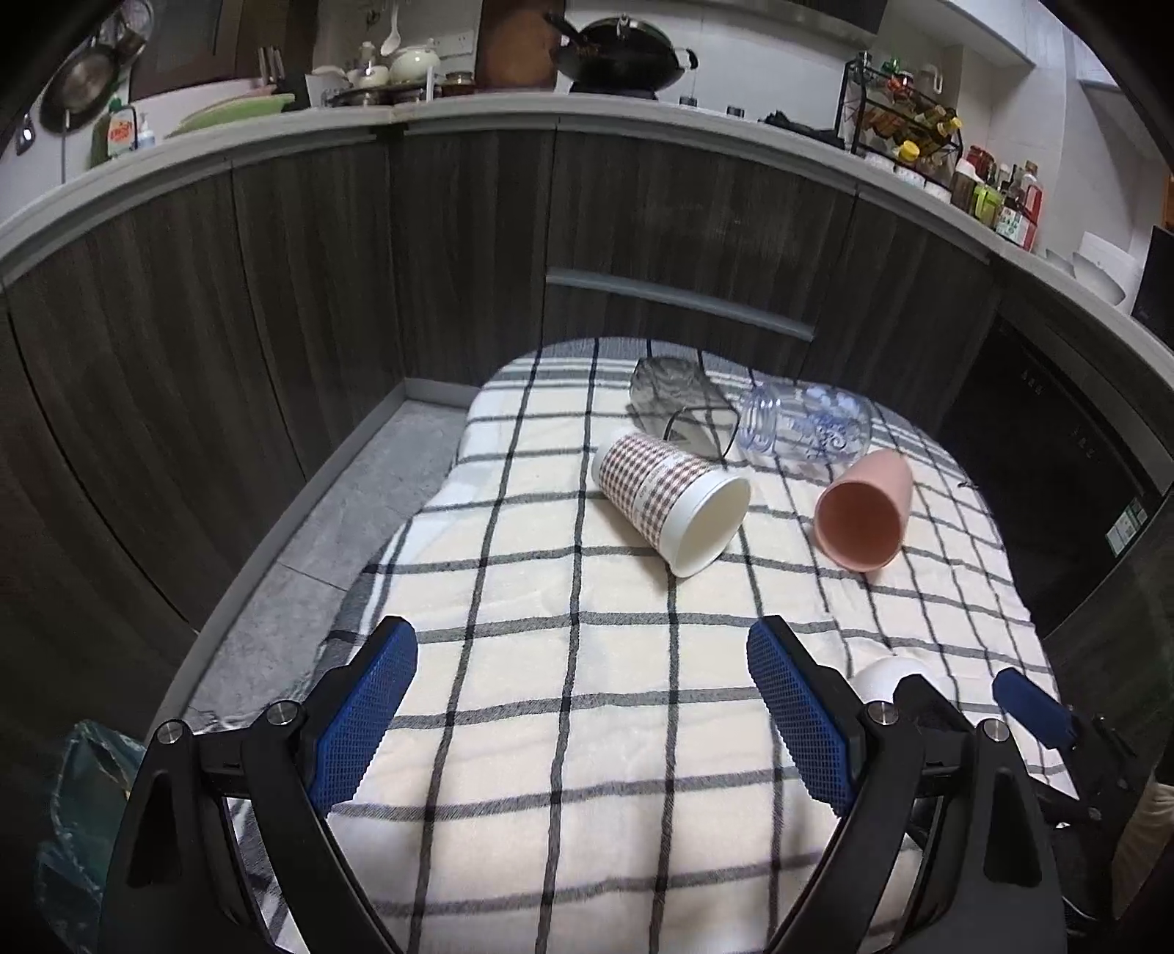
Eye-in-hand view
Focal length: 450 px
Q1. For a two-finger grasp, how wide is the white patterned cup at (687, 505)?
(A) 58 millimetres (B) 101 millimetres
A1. A

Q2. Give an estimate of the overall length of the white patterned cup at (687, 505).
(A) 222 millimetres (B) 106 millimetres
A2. B

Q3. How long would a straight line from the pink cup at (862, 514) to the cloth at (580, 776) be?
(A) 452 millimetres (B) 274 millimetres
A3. B

